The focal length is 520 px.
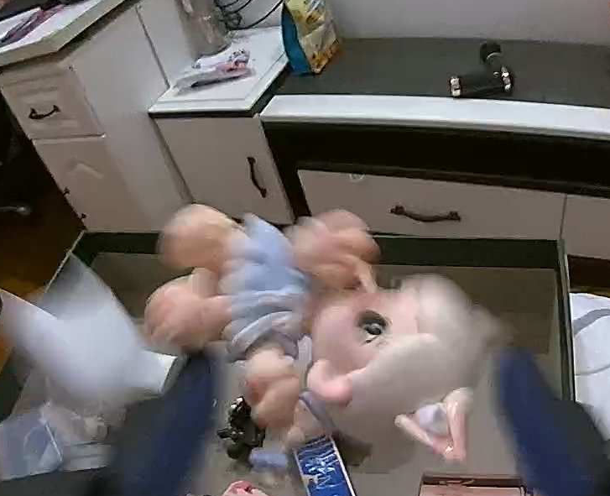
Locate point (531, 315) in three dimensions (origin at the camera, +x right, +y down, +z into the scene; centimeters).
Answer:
(11.2, 3.5, 24.0)

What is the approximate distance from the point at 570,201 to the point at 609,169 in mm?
105

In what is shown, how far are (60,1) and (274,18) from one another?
57.3 centimetres

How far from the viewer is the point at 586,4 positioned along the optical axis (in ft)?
3.125

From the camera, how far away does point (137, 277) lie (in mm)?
321

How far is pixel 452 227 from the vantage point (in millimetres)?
1106

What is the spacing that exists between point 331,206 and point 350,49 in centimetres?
39.8

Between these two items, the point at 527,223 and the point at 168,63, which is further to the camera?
the point at 168,63

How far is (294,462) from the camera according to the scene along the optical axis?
9.20 inches

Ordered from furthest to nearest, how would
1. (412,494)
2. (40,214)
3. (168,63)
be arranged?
1. (40,214)
2. (168,63)
3. (412,494)

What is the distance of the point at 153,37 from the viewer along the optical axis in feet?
3.801

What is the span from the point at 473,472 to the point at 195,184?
1218mm

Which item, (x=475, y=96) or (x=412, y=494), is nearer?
(x=412, y=494)

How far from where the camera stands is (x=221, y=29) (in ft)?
4.236

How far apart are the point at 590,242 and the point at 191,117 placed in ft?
3.036

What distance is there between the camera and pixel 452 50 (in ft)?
3.602

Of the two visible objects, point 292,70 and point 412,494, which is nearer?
point 412,494

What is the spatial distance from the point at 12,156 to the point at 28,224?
269 mm

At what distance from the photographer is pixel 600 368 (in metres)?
0.222

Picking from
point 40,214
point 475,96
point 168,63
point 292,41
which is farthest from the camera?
point 40,214

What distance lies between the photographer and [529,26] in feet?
3.454

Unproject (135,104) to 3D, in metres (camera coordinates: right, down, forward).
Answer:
(-0.407, -0.333, 1.151)

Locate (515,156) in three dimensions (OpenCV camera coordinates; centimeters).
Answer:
(40.0, -17.4, 92.1)
